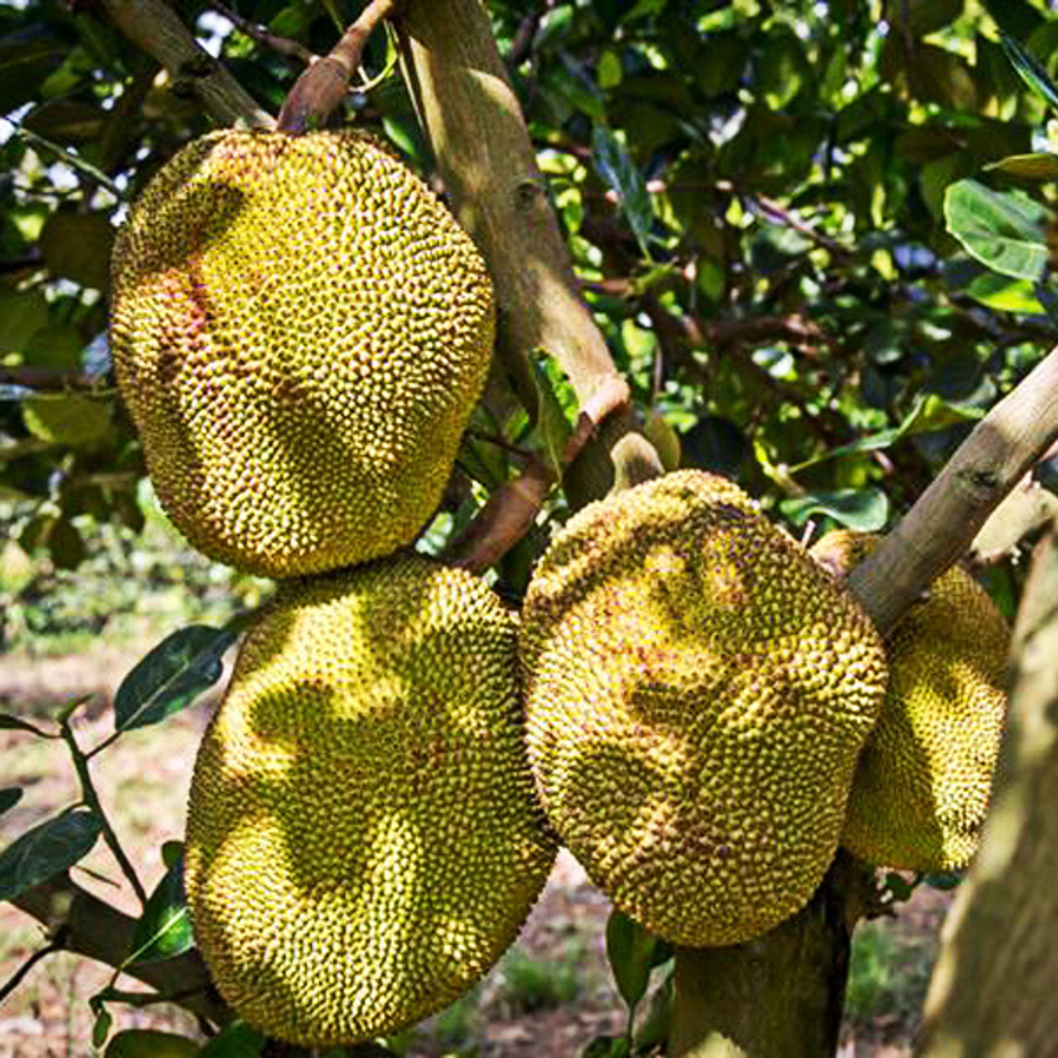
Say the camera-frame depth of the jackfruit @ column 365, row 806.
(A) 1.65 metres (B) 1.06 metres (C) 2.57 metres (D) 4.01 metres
A

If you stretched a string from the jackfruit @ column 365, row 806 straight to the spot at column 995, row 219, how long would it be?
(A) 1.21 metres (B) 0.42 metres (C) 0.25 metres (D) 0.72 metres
D

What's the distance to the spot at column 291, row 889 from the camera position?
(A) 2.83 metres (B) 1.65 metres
B

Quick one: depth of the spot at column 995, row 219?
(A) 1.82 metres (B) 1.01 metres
A

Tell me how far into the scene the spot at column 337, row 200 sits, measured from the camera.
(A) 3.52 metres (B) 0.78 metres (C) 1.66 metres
C

